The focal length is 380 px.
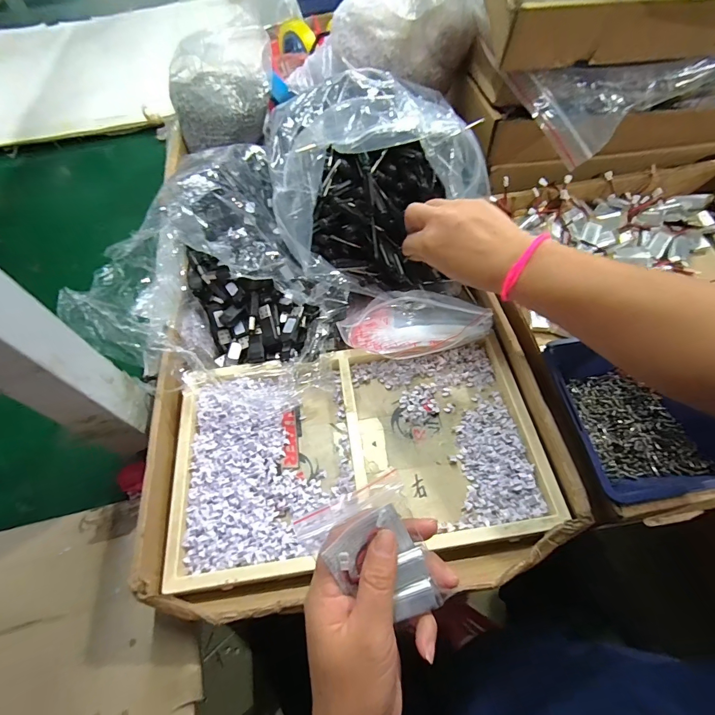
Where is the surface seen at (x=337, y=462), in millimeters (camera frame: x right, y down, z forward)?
(-19, 98, 353)

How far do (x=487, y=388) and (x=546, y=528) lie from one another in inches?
5.37

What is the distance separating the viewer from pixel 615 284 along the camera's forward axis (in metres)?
0.255

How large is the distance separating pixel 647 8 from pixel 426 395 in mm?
405

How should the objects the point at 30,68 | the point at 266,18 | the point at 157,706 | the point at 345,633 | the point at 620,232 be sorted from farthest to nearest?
the point at 266,18 > the point at 30,68 > the point at 620,232 > the point at 157,706 > the point at 345,633

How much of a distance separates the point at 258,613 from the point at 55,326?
244 millimetres

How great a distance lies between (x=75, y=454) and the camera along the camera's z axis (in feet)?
1.337

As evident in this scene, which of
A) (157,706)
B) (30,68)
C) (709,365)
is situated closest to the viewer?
(709,365)

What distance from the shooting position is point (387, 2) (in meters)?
0.460

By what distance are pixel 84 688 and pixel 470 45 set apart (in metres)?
0.785

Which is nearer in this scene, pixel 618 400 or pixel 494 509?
pixel 494 509

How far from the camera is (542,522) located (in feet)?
0.990

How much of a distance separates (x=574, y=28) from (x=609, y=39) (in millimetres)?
42

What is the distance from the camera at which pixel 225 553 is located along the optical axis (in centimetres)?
30.5

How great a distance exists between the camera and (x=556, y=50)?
376mm

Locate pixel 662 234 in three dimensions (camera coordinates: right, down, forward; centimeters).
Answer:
(36.9, -14.9, 45.7)

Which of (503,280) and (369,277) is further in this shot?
(369,277)

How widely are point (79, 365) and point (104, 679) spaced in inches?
9.40

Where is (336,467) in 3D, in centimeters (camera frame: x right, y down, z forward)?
(-1.9, 10.2, 35.0)

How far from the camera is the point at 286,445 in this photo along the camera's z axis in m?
0.363

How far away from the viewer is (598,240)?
455 millimetres

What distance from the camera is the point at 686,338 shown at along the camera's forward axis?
0.234 metres
